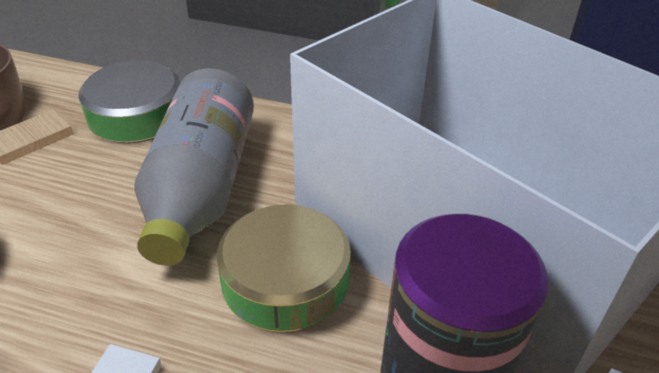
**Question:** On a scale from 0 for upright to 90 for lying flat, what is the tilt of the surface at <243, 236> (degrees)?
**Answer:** about 90 deg

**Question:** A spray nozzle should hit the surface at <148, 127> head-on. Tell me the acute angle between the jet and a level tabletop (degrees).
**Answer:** about 0 deg

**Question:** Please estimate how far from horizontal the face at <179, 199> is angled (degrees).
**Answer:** about 37 deg

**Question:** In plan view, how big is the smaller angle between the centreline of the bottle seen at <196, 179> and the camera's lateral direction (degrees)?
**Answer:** about 86 deg

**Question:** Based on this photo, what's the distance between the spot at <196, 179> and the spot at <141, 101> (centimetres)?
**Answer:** about 13.8 cm

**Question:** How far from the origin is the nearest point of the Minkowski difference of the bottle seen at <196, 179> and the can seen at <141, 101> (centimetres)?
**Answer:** about 0.7 cm

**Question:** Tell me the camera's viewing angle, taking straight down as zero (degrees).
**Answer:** about 48 deg

